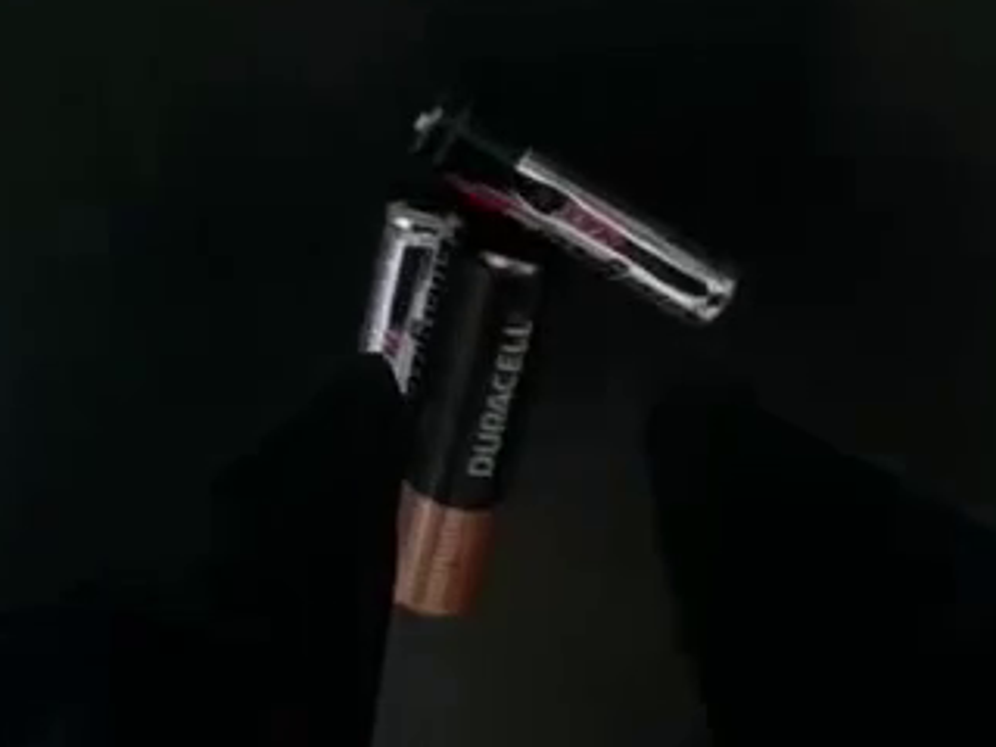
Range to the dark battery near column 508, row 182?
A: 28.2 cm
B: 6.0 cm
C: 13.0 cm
C
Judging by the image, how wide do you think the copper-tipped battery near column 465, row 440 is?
1.3 cm
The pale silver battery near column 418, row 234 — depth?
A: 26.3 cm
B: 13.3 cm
B
